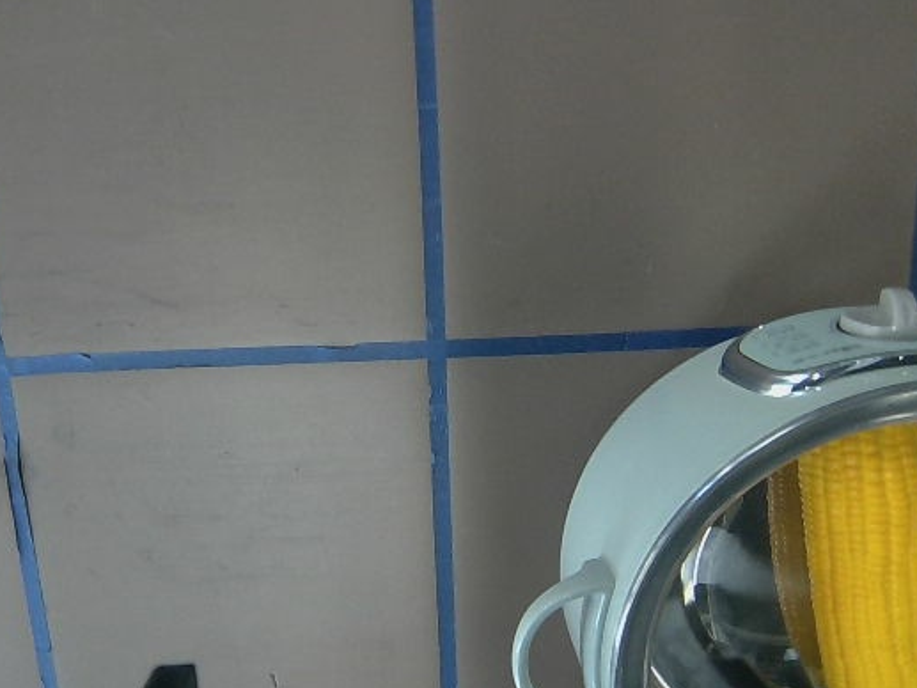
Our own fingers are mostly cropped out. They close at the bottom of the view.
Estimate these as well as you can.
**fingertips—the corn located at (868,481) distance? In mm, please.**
Around 260 mm

